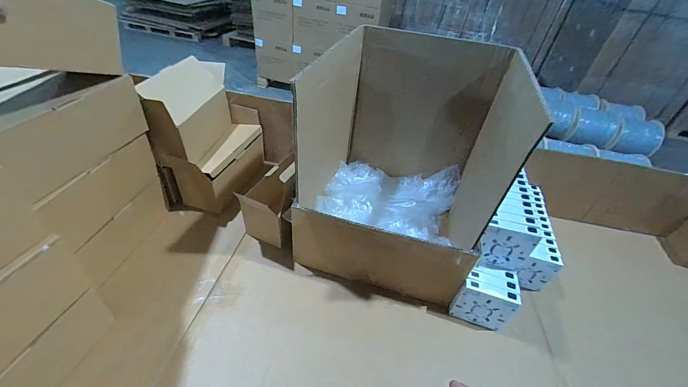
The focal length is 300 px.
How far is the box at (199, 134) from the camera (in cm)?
66.7
